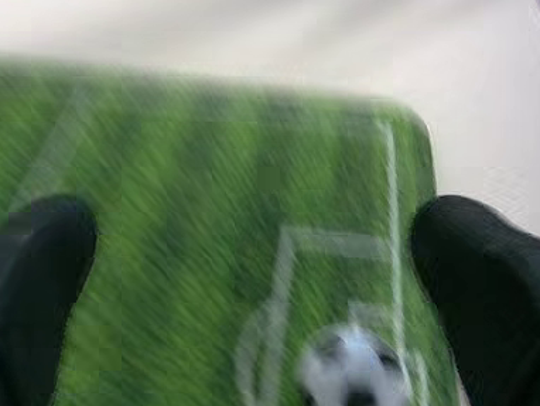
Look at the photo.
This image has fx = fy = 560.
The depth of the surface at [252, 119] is 19.4 cm.
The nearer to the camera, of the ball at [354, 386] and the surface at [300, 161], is the ball at [354, 386].
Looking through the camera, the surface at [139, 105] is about 19.8 cm away.
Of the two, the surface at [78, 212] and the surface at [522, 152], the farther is the surface at [522, 152].
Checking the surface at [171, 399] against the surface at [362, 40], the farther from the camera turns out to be the surface at [362, 40].
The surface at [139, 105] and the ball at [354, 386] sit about 12.3 cm from each other.
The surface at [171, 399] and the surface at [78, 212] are 5.5 cm apart.
